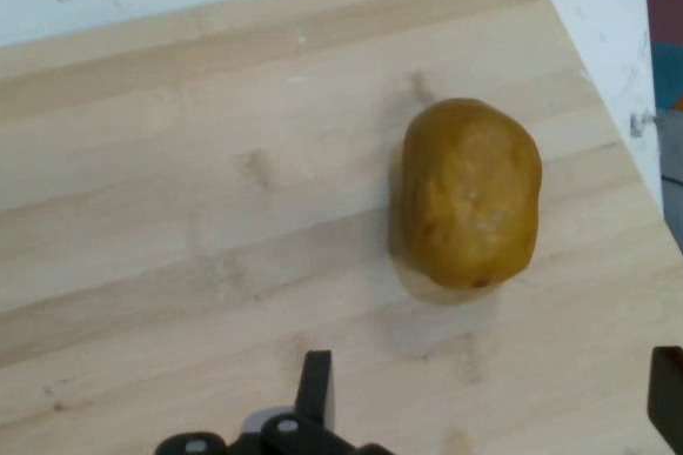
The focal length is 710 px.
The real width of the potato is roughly 6.3 centimeters.
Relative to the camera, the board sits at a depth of 34.1 centimeters.
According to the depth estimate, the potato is 30.2 centimeters from the camera.
